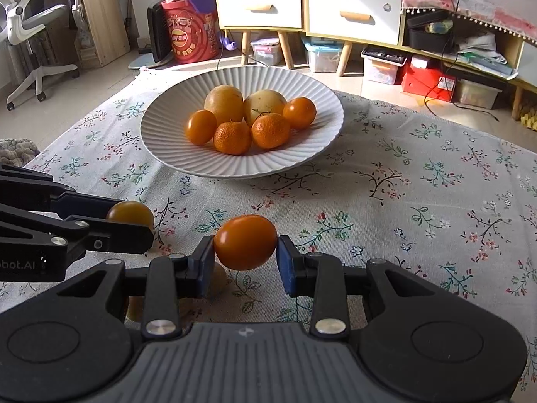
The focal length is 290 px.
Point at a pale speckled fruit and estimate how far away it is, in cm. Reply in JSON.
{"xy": [263, 101], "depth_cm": 28.7}
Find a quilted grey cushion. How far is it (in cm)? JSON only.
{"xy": [16, 152], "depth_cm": 34.4}
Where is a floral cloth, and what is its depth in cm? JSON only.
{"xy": [454, 204], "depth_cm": 21.3}
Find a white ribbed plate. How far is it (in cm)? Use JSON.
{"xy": [166, 115], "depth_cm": 30.5}
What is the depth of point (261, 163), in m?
0.242
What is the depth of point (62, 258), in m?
0.095
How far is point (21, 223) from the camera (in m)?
0.097
